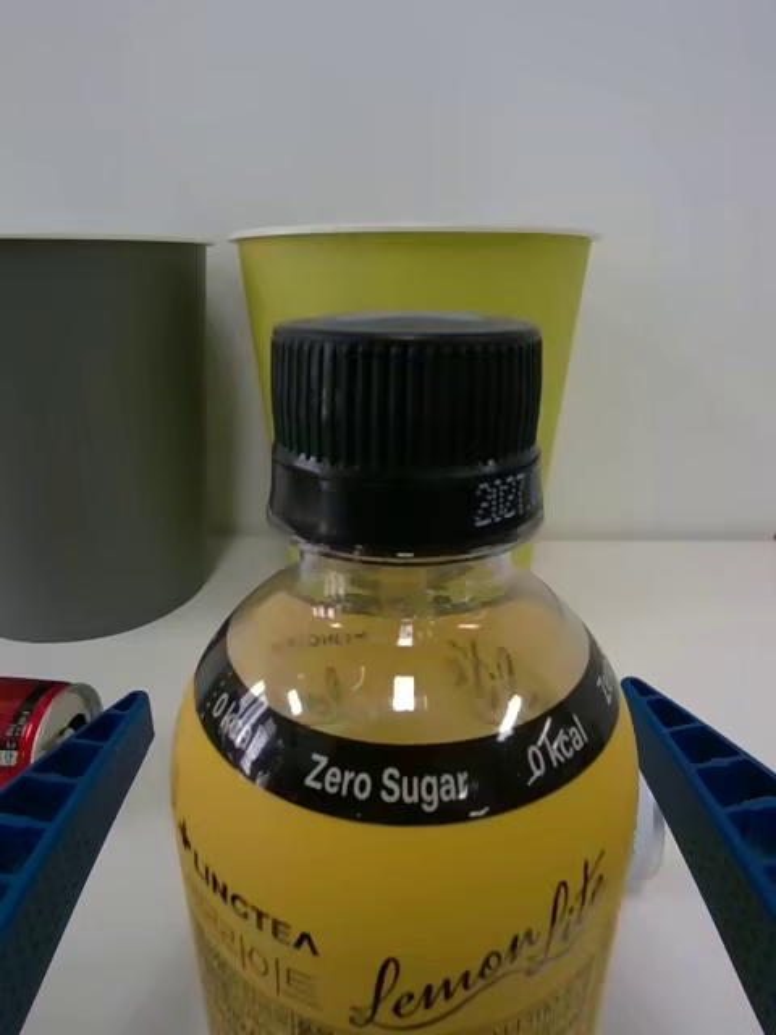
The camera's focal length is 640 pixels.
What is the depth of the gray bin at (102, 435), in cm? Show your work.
True size ≈ 22.9 cm
Edges: (107, 240), (107, 634)
Size in pixels = 634 − 240 = 394 px
Distance from the camera = focal length × true size / size in pixels = 640 × 22.9 / 394 = 37.2 cm
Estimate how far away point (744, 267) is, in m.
0.44
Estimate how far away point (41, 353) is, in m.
0.31
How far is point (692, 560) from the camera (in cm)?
49.6
